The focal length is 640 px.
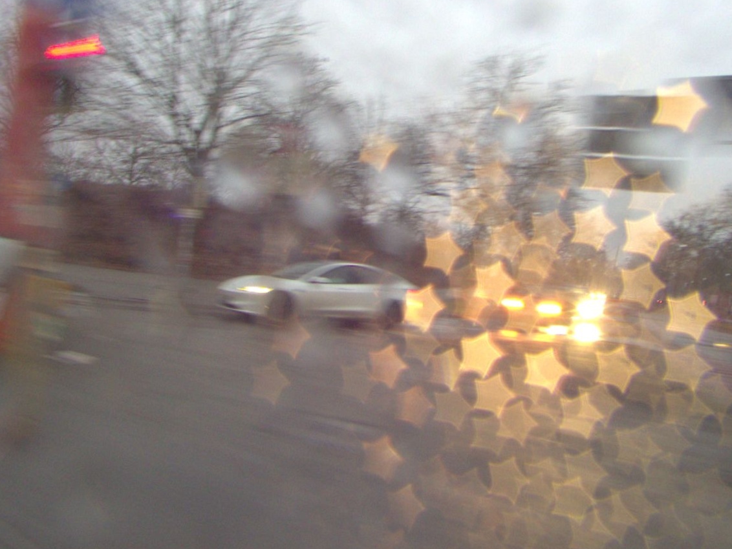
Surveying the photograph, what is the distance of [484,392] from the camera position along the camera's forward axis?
328 inches

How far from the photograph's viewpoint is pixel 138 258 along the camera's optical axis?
22.9 m

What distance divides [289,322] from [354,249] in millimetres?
20747

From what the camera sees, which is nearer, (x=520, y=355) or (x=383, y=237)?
(x=520, y=355)

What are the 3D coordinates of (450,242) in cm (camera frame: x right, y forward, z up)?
(875, 6513, 317)

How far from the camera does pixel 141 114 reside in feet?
88.9

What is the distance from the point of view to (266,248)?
28.1 meters

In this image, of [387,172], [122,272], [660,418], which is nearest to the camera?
[660,418]

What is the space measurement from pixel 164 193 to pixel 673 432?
22.9 m

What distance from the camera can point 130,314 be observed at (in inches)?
485

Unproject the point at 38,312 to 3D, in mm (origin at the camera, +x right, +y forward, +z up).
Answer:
(-2365, 4765, -265)

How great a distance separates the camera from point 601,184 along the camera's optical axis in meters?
13.4

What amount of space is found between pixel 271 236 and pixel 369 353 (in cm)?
1889

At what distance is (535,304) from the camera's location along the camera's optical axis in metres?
20.2

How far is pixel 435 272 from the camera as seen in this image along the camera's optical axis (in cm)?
5549

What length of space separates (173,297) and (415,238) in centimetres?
3279

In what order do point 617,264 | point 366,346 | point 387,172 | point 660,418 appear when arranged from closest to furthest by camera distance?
point 660,418 → point 366,346 → point 617,264 → point 387,172

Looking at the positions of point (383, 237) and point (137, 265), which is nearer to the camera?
point (137, 265)

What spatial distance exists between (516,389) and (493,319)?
13934mm

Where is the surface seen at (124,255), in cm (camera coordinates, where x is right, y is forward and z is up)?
(-842, 2288, 65)

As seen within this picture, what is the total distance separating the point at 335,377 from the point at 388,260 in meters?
31.6

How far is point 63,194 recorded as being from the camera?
2693cm
